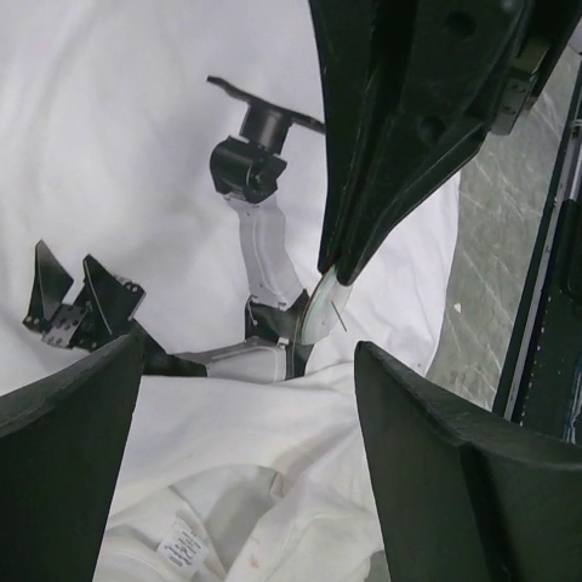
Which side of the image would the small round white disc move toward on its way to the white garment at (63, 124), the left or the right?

left

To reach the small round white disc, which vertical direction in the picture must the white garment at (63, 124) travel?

down

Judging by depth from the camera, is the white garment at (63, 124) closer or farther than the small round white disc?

farther

